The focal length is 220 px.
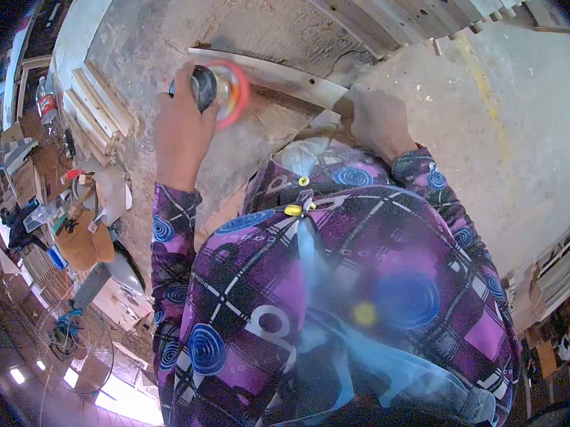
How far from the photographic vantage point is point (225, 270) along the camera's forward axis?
0.503 feet

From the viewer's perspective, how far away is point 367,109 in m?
0.251

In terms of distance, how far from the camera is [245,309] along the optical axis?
0.135 metres

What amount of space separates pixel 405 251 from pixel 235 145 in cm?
33.1

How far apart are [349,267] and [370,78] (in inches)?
46.06

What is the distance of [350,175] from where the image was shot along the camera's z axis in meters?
0.254

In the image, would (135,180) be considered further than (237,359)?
Yes

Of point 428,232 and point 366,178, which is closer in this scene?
point 428,232

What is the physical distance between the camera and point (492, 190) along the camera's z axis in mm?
994

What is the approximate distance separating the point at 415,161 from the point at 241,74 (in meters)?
0.279

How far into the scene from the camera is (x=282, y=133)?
1.125 ft

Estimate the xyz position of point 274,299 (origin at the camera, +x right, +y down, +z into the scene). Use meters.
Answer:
(-0.007, 0.056, 0.134)

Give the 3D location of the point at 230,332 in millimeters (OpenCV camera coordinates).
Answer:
(-38, 81, 131)

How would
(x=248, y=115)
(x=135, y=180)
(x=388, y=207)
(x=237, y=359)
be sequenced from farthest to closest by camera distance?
(x=135, y=180) > (x=248, y=115) > (x=388, y=207) > (x=237, y=359)

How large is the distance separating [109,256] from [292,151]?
2.309ft

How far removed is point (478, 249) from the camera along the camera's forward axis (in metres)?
0.213

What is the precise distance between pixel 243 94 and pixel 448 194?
0.333 m

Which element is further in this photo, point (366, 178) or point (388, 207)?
point (366, 178)

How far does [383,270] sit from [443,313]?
0.177 ft

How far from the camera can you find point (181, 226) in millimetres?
247

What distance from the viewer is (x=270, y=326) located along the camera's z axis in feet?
0.420

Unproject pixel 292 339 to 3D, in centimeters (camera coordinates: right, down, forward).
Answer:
(0.4, 8.0, 12.1)

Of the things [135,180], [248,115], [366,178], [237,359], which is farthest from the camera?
[135,180]
